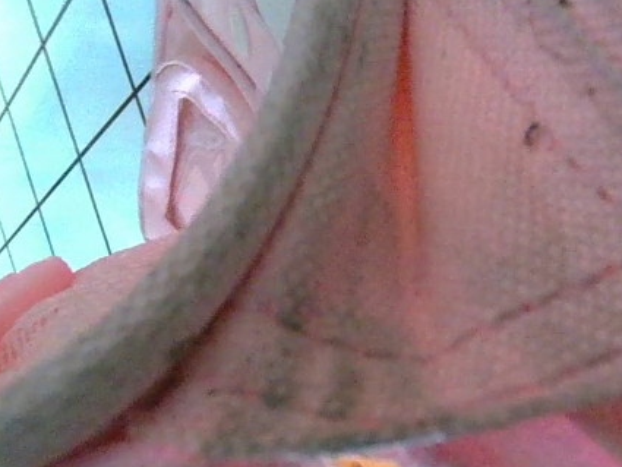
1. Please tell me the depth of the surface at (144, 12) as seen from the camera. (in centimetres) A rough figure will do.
39
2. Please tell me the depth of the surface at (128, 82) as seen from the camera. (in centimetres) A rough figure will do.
42
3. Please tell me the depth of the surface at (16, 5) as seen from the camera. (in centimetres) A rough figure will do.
52
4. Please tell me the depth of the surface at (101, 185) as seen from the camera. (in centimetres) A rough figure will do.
46
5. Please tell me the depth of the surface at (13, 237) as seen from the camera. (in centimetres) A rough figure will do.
59
